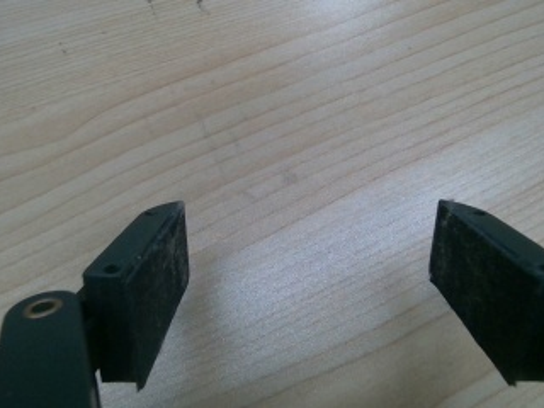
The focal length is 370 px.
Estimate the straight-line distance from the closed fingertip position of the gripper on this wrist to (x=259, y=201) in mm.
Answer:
22

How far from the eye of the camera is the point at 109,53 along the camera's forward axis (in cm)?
15.8

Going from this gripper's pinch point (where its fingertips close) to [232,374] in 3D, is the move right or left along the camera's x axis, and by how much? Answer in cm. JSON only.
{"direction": "left", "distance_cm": 2.1}

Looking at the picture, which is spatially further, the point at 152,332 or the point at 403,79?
the point at 403,79

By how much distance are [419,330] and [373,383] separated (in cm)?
2.1

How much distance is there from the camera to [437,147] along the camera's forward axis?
136 millimetres

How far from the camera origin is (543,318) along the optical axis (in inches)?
2.51

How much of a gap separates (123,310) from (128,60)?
126 mm

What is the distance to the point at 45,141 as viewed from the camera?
0.457 feet

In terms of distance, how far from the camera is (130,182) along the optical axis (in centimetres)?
13.1

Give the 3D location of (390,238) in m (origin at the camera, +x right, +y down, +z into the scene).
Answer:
(0.039, 0.012, 0.122)

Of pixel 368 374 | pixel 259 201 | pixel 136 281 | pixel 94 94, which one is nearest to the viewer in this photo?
pixel 136 281

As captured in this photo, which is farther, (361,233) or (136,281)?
(361,233)

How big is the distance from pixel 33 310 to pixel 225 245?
64 millimetres

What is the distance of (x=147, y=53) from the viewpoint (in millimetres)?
158

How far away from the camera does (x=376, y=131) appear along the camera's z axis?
0.458 ft

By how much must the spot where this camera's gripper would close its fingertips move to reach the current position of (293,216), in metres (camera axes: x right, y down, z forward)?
(-0.002, -0.003, 0.012)

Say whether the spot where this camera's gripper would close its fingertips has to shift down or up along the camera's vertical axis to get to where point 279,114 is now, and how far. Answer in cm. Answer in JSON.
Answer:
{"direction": "up", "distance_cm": 4.2}

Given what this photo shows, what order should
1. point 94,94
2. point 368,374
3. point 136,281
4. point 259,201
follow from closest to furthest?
1. point 136,281
2. point 368,374
3. point 259,201
4. point 94,94

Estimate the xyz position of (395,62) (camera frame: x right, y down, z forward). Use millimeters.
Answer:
(52, -59, 154)

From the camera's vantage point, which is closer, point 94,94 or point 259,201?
point 259,201

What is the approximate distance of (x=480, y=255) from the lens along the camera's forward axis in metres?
0.077

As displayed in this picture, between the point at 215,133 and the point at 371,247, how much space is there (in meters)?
0.070

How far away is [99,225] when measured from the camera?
0.125 metres

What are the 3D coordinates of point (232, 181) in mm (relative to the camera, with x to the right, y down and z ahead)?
(-14, -8, 131)

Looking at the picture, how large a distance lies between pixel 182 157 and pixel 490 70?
0.130 meters

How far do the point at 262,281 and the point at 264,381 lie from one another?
29mm
